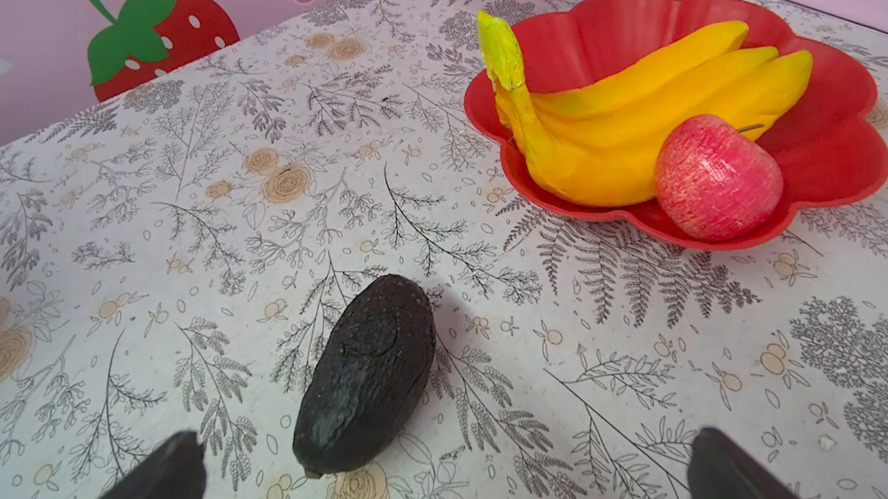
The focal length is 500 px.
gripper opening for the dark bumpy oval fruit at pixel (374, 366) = 0.050 m
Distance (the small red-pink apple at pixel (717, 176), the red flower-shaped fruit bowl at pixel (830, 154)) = 0.111 m
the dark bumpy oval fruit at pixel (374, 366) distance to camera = 0.225 m
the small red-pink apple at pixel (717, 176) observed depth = 0.244 m
